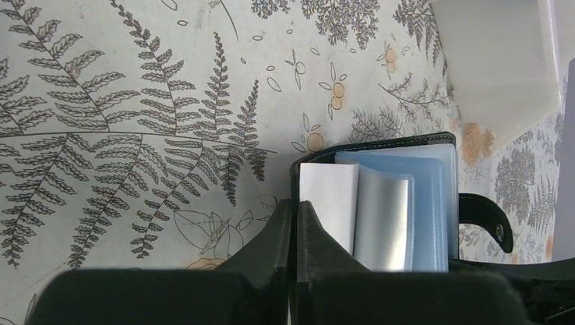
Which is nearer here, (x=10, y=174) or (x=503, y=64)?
(x=10, y=174)

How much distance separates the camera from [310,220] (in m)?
0.12

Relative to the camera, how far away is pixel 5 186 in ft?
0.35

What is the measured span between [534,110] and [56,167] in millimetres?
300

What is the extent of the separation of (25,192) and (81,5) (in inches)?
2.58

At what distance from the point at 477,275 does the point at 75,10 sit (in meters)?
0.14

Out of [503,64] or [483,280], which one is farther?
[503,64]

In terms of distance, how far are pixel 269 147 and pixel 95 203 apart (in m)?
0.08

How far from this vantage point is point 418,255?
0.15 meters

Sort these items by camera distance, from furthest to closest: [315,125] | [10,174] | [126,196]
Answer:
1. [315,125]
2. [126,196]
3. [10,174]

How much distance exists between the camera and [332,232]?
14.4 cm

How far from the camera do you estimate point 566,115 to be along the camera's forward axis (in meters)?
0.58

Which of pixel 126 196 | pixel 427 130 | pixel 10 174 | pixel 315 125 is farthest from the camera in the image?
pixel 427 130

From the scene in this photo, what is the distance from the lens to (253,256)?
8.5 centimetres

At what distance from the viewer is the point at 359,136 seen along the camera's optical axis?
21.4 centimetres

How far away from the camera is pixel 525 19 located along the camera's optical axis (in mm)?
218

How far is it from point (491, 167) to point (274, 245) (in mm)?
347

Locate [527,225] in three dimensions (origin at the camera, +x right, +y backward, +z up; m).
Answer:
(0.333, -0.448, -0.088)

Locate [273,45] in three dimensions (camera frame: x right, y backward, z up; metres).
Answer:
(-0.007, -0.169, 0.059)

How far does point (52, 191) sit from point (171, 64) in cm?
6.3

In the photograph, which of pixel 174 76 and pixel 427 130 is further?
pixel 427 130

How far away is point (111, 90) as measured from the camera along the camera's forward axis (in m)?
0.12

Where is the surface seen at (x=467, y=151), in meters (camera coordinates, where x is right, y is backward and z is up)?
(0.176, -0.318, 0.011)
